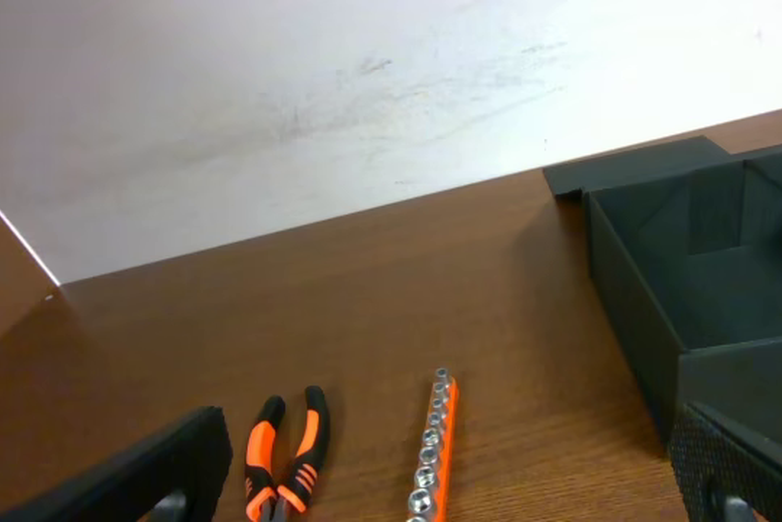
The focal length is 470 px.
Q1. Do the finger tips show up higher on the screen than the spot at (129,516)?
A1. Yes.

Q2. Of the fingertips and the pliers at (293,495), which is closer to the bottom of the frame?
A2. The pliers at (293,495) is closer to the bottom edge than the fingertips.

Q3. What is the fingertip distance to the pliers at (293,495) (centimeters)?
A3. About 22.1 centimeters straight-line.

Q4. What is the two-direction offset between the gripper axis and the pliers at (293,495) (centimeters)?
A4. Move 9.1 centimeters left and 16.7 centimeters down.

